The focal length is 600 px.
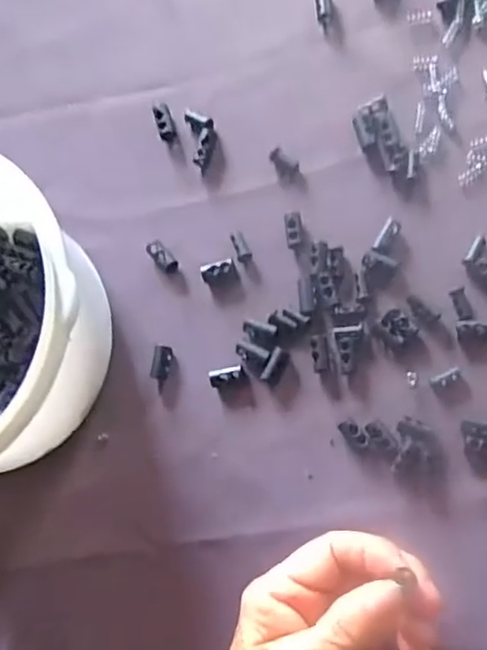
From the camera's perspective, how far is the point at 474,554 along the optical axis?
10.69 inches

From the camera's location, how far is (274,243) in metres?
0.338

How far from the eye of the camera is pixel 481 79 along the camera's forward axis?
1.088 feet

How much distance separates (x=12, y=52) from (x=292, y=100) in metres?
0.173

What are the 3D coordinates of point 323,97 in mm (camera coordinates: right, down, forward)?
(47, -118, 353)

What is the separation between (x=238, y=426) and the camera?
321mm

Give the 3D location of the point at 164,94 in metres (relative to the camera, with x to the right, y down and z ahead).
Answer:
(-0.040, -0.123, 0.376)

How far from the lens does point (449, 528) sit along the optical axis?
0.913 feet

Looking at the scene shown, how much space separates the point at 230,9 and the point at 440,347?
0.743ft

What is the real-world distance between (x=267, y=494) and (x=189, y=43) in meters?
0.258

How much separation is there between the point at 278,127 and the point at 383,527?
0.224m

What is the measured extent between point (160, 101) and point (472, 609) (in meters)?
0.318

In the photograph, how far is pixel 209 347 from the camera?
1.107 feet

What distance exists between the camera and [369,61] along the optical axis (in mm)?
351

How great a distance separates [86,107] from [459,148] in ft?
0.699

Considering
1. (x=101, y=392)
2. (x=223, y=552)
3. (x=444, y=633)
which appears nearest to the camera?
(x=444, y=633)

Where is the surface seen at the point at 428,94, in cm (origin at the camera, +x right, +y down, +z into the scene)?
(10.1, -11.7, 33.7)

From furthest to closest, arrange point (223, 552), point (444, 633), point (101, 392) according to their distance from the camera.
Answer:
point (101, 392) > point (223, 552) > point (444, 633)

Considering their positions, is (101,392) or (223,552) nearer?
(223,552)

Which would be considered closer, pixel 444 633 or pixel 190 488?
pixel 444 633

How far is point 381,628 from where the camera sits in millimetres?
223

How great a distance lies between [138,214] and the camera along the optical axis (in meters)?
0.363
